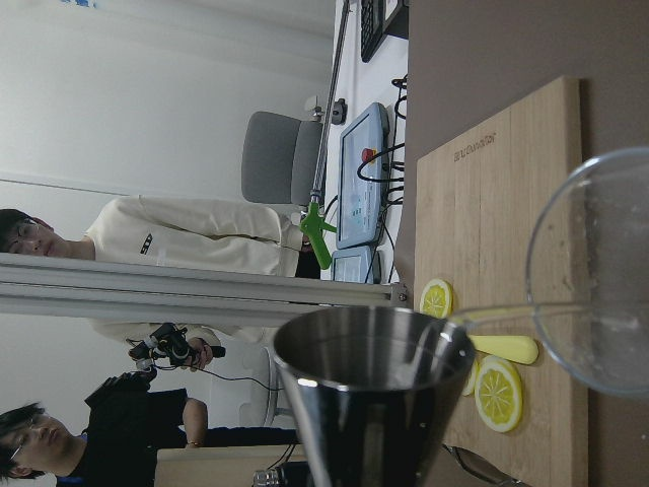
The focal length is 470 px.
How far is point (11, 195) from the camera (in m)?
2.272
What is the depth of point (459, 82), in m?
0.557
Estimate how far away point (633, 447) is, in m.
0.310
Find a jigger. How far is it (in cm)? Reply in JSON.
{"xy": [386, 421], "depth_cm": 17.0}
